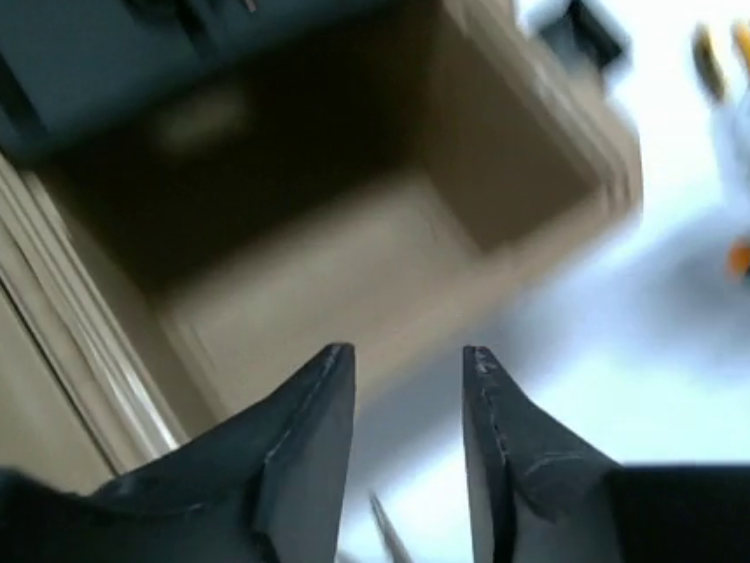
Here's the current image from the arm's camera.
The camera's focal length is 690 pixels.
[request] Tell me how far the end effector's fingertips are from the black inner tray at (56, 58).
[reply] 26.1cm
